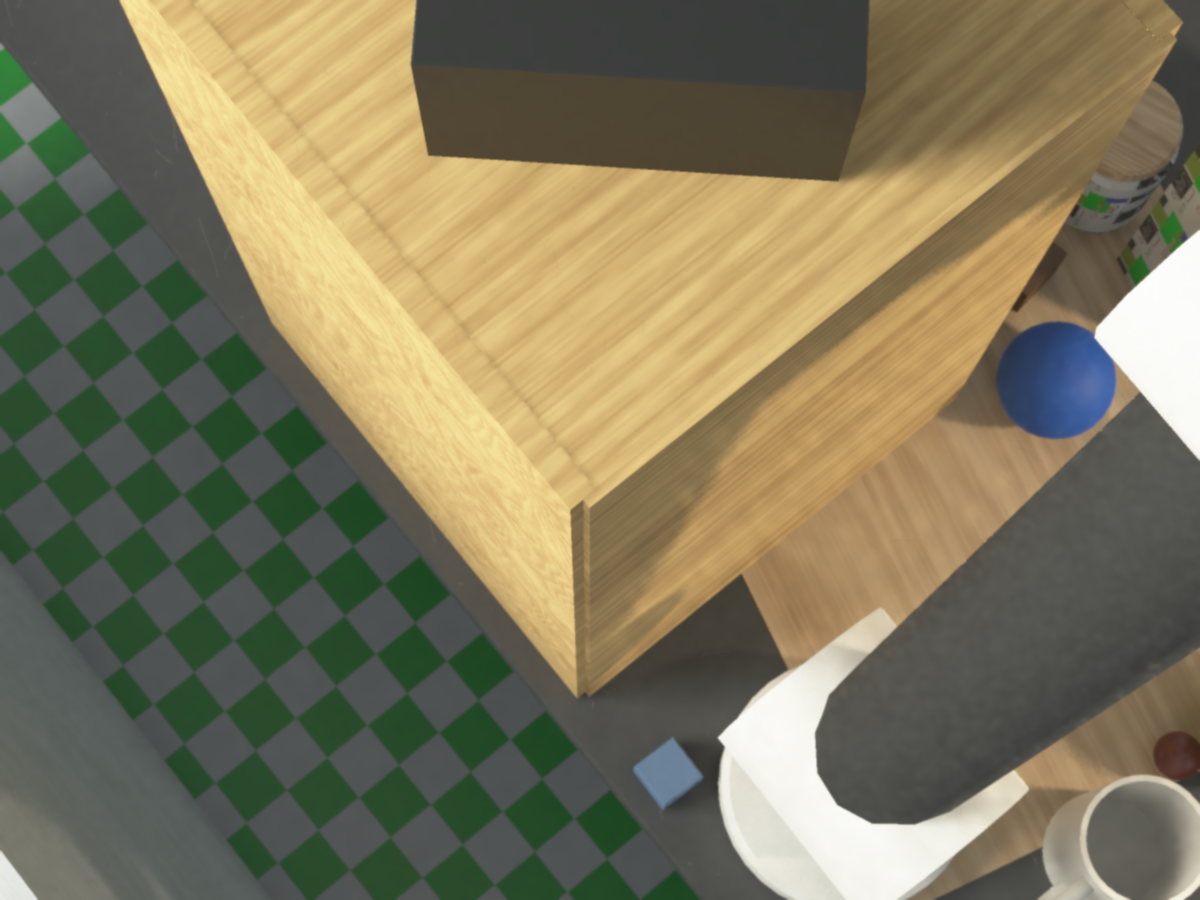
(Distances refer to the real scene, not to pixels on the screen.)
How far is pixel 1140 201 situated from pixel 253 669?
1014 millimetres

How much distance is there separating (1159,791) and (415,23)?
0.680 meters

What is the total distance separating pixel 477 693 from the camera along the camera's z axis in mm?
2093

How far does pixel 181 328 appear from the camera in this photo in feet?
7.102

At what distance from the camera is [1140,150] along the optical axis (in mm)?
1311

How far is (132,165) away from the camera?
141.4 centimetres

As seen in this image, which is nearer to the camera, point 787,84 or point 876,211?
point 787,84

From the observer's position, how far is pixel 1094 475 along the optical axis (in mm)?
792

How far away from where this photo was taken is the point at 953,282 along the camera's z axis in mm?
981

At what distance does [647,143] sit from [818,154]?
59 millimetres

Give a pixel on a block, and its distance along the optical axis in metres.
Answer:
[668,773], 1.310 metres

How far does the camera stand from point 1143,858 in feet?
4.341

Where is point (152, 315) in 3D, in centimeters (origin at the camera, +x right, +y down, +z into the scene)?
(-40.4, -12.1, 216.7)

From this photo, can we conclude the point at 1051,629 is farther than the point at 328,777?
No

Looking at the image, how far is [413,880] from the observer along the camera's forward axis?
2058 millimetres

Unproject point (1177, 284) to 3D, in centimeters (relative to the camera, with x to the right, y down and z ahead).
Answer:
(16.0, -4.6, 66.4)

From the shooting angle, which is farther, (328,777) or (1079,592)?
(328,777)

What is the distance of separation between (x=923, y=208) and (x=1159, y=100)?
0.520 metres
